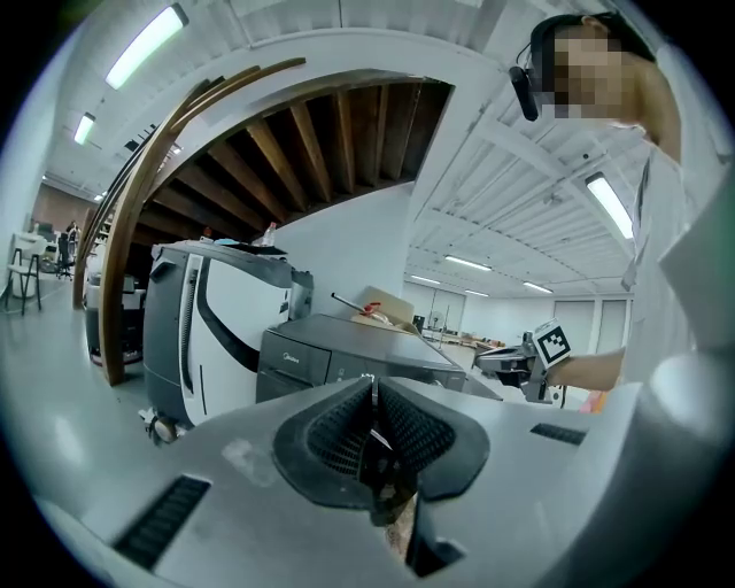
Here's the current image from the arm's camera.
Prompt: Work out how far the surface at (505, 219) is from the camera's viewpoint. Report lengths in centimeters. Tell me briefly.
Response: The z-distance from the camera to the surface at (505, 219) is 204.2 cm.

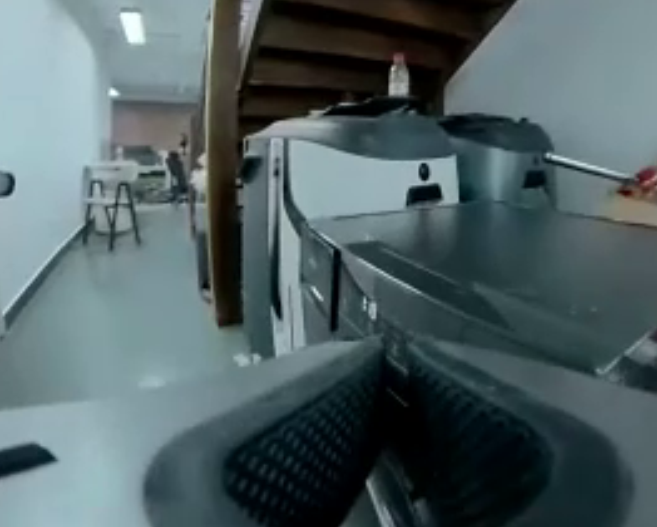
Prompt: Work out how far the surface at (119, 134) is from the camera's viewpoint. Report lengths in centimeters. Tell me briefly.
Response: The z-distance from the camera to the surface at (119, 134) is 421.1 cm.

